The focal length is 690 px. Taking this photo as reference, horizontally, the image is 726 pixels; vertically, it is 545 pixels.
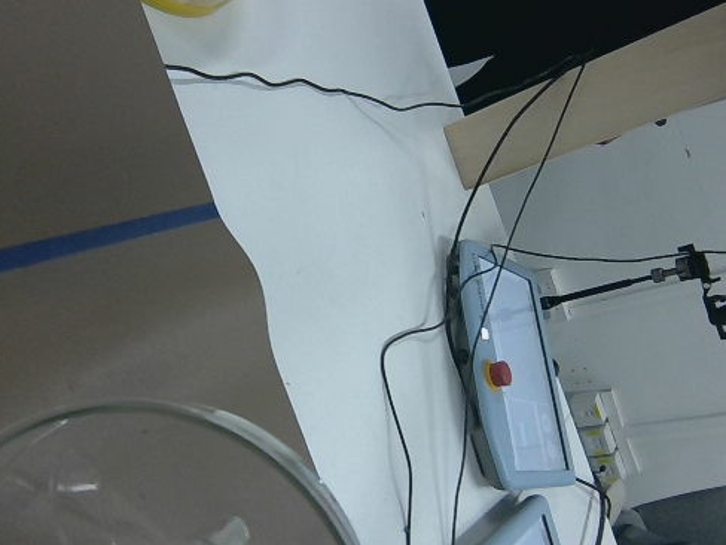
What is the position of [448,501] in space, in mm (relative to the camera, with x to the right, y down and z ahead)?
(87, 234, 714)

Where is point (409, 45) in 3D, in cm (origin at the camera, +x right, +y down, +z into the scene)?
(6.2, -30.2, 92.7)

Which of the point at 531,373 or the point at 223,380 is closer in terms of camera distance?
the point at 223,380

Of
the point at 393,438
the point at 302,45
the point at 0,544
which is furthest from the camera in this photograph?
the point at 302,45

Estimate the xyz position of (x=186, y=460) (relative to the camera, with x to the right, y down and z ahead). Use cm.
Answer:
(-5.6, 6.0, 21.8)

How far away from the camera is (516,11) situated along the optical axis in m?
1.257

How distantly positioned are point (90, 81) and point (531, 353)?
0.689 meters

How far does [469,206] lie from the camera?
92.2cm

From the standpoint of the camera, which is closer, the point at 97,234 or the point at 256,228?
the point at 97,234

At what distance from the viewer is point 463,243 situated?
2.719 ft

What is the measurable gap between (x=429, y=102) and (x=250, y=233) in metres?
0.439

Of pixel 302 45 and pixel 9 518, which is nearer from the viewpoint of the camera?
pixel 9 518

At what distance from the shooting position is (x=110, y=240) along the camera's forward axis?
0.335 m

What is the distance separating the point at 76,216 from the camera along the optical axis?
12.71 inches

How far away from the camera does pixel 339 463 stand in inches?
23.28

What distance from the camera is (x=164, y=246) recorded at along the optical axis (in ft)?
1.183

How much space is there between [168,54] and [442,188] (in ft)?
1.422

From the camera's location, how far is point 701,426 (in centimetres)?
221.1

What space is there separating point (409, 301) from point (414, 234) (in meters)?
0.090

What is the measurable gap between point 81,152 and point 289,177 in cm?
31.5

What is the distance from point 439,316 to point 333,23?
1.158 ft

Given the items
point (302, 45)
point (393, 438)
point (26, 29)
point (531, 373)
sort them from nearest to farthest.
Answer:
point (26, 29) → point (393, 438) → point (302, 45) → point (531, 373)

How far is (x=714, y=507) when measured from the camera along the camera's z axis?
155.0 centimetres
